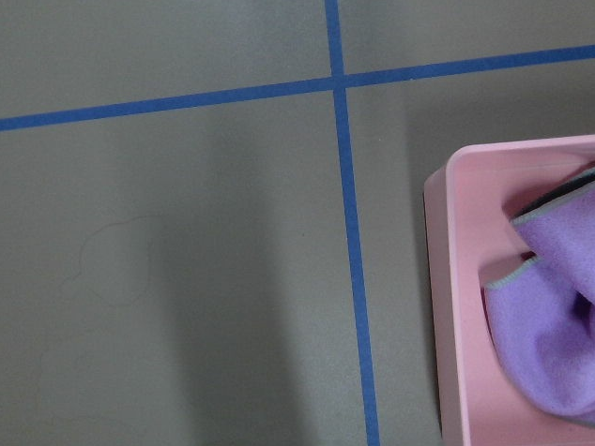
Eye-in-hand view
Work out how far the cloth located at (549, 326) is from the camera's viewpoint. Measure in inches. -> About 13.0 in
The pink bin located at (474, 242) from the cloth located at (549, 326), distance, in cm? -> About 8.4 cm
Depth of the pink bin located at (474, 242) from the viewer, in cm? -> About 34.0 cm
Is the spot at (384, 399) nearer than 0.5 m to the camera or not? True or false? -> True
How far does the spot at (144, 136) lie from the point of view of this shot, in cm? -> About 35.6 cm
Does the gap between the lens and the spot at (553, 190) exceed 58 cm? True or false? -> False
